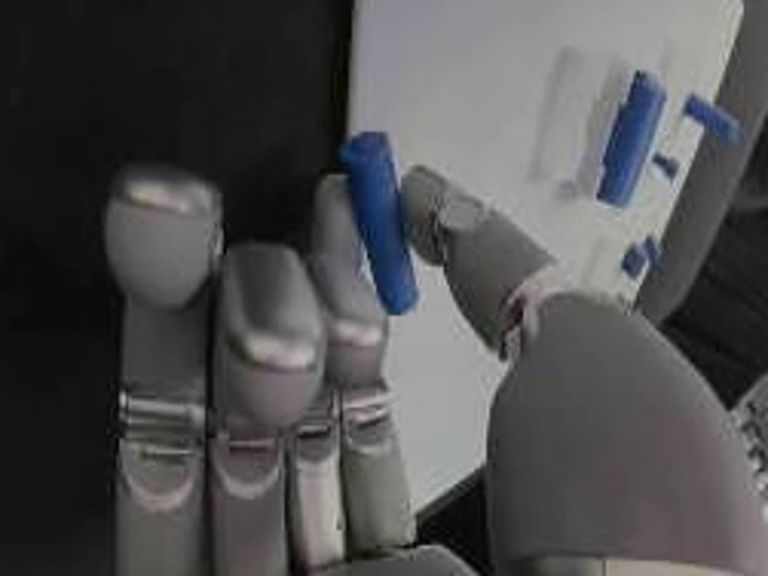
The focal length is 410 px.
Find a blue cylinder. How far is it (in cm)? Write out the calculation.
Location: (631, 139)
Endpoints: (610, 204), (653, 76)
Span in pixels = √((653 − 610)² + (204 − 76)²) = 135 px
True span ≈ 6.3 cm
Depth = focal length × true span / span in pixels = 410 × 6.3 / 135 = 19.1 cm
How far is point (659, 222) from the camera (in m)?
0.374
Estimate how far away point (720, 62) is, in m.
0.291
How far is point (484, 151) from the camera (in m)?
0.184
